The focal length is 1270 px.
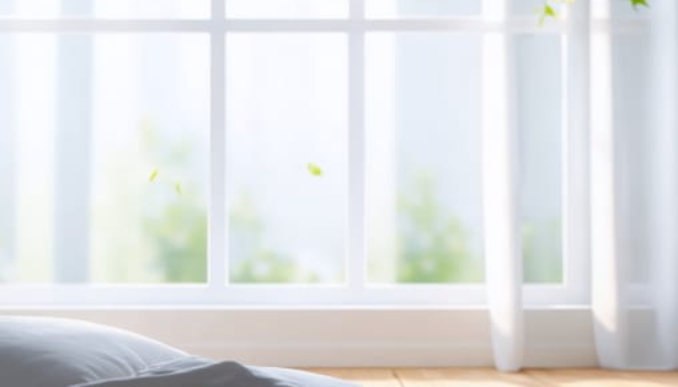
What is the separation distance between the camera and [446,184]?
5261mm

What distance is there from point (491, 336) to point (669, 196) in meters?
0.87

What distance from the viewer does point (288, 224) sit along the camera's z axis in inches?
208

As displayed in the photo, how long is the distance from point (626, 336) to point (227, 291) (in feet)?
5.21

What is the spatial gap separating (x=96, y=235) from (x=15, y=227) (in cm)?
33

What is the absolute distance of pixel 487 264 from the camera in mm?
4971

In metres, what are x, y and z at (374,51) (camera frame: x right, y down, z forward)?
(0.14, -0.58, 5.22)

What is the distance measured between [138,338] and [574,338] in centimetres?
311

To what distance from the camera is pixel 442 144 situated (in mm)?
5260

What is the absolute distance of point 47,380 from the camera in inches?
80.1

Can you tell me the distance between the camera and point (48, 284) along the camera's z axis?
202 inches

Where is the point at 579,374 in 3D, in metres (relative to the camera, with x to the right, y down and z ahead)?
(0.91, 0.69, 4.88)

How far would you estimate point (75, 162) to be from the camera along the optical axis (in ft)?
16.8

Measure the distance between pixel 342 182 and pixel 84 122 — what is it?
1.09 metres

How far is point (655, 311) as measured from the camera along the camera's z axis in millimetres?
5048

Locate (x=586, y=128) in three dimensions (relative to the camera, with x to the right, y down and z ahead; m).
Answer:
(0.97, -0.25, 5.04)

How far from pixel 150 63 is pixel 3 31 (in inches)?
23.8

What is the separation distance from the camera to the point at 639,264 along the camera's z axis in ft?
16.7
